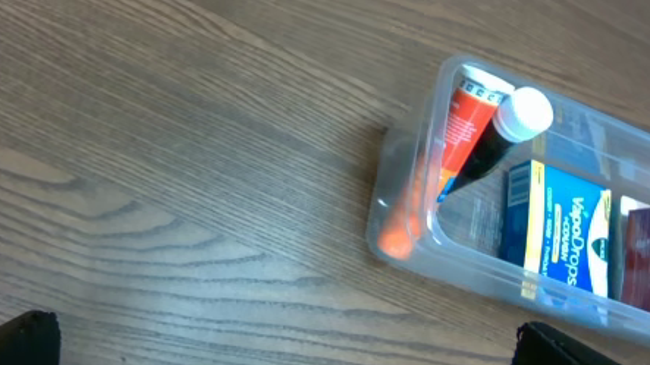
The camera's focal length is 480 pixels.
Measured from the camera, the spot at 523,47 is 48.4 centimeters away.
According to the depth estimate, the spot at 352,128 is 38.5 centimeters from the camera.
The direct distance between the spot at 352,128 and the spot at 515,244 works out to 15.6 centimeters.
